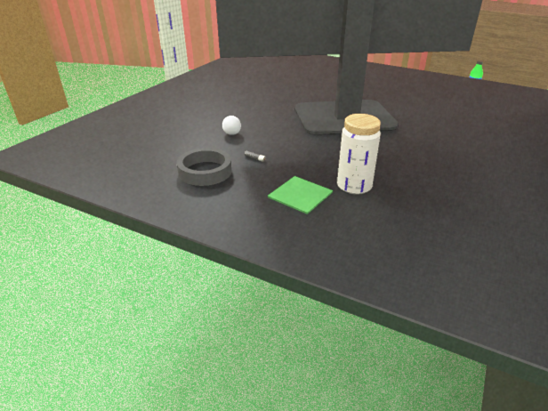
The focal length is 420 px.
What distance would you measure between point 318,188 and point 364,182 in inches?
3.19

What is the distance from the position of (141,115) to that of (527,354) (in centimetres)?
88.8

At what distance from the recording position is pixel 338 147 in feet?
2.823

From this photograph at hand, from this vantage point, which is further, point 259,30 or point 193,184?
point 259,30

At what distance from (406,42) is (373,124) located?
0.369m

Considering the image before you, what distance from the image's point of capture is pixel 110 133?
908 millimetres

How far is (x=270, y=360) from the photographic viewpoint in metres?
1.431

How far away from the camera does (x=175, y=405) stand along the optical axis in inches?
51.48

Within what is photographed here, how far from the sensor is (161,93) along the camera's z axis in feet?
3.637

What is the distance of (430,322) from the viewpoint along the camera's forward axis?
1.596ft

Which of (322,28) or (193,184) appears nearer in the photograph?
(193,184)

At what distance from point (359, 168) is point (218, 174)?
9.67 inches

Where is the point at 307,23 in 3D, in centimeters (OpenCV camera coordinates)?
(6.9, -37.2, 85.0)

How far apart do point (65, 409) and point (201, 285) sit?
2.033 ft

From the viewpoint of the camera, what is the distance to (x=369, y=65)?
1.338m

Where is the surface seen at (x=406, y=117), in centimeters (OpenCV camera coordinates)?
(32.1, -21.2, 98.9)

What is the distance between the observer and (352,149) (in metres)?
0.664

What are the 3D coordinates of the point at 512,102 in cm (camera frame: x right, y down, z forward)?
(63.5, -27.3, 107.6)

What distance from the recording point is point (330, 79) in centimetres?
121.7

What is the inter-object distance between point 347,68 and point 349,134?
0.295 metres
